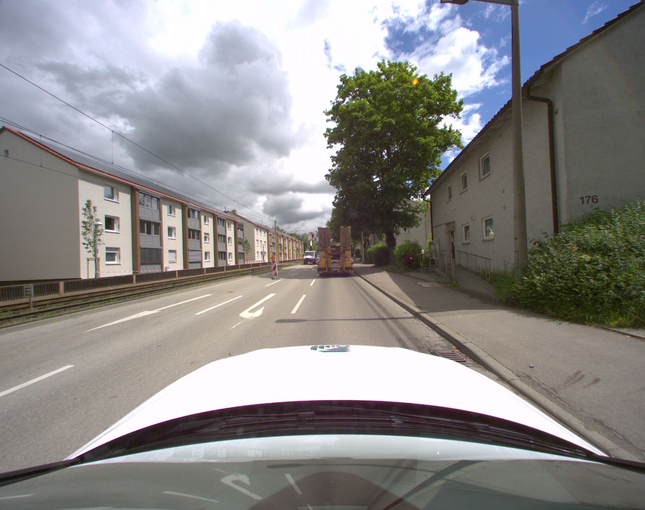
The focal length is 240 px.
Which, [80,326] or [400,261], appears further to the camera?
[400,261]

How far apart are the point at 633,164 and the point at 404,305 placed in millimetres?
6806

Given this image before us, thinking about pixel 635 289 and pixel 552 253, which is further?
pixel 552 253

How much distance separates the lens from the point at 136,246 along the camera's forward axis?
22063 mm

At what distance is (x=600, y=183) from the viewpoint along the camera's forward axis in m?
6.30

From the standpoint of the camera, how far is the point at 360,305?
7.24 metres

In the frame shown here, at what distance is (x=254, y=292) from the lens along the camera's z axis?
34.1 feet

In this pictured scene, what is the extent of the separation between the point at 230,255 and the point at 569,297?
42806 millimetres

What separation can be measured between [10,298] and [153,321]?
955cm

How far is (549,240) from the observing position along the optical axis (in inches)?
234

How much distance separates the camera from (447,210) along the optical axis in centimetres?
1573

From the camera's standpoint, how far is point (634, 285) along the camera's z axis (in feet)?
13.9

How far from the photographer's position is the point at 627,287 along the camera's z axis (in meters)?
4.24

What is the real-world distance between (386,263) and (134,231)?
23595 mm

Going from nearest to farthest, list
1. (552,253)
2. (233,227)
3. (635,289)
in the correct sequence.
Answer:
(635,289) → (552,253) → (233,227)

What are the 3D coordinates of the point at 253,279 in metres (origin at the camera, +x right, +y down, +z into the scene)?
(-5.05, 1.75, 16.52)

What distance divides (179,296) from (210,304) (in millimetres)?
2768

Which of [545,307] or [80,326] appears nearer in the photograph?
[545,307]

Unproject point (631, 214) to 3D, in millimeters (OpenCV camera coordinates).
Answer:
(6396, -815, 5067)

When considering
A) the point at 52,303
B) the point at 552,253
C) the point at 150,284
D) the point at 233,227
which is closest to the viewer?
the point at 552,253

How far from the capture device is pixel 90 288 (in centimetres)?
1308

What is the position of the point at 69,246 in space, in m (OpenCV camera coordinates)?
(-18.96, -0.48, 17.78)

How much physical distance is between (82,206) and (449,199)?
26308mm
